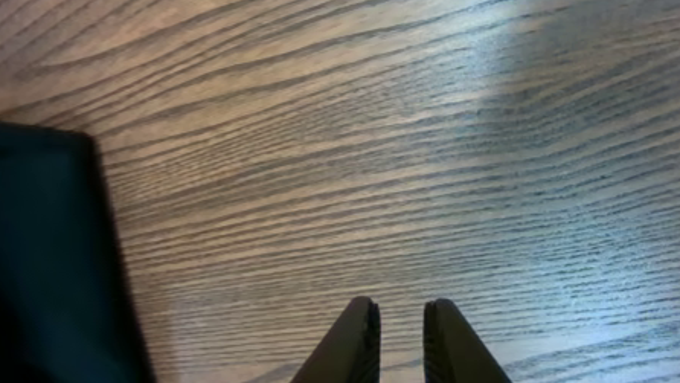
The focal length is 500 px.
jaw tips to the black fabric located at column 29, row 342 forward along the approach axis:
10.3 centimeters
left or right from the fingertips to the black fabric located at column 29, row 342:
Left
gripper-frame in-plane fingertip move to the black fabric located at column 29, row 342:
Left 18.0 centimeters; down 11.6 centimeters
